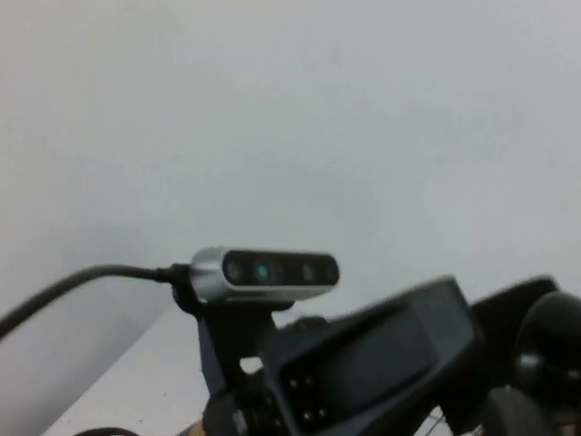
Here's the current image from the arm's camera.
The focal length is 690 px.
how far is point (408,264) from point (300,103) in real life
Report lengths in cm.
20.6
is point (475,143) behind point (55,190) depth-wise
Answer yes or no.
no
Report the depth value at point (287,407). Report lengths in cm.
21.1
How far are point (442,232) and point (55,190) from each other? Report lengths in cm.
76.8
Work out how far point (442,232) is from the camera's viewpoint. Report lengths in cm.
64.3
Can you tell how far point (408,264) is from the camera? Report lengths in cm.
71.7
